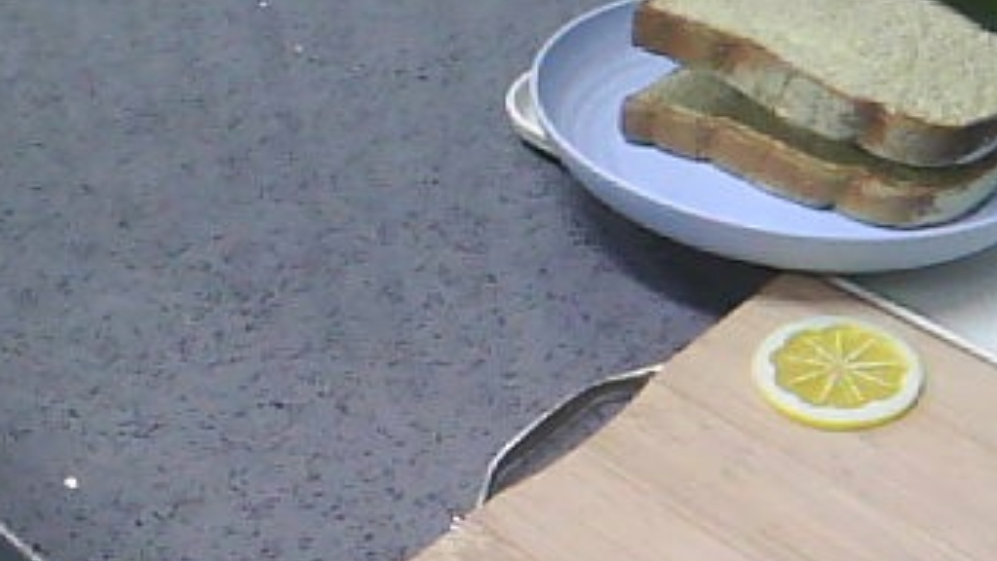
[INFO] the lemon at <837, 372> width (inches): 2
